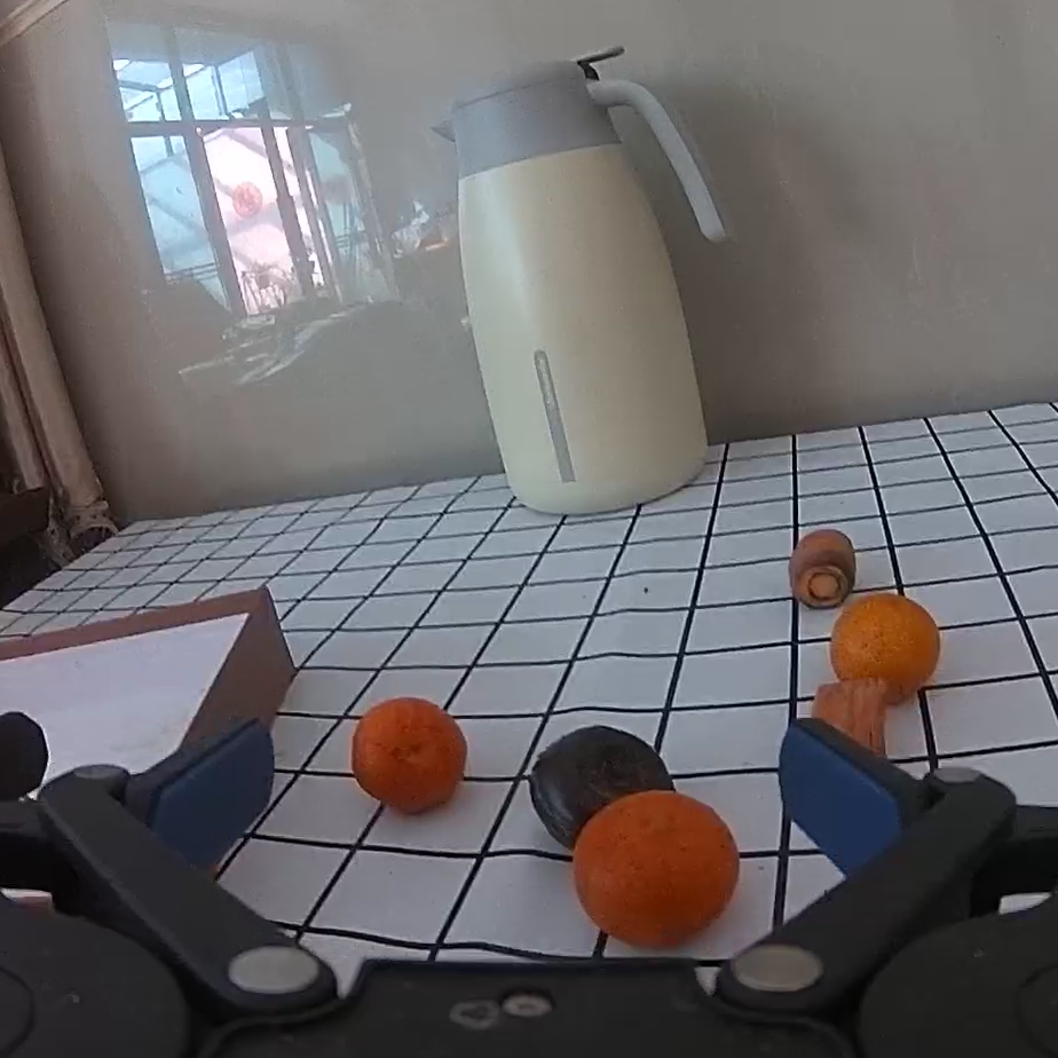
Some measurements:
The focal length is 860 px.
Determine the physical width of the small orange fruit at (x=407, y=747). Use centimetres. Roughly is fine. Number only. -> 4
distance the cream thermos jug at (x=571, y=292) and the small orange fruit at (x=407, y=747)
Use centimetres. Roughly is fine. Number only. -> 29
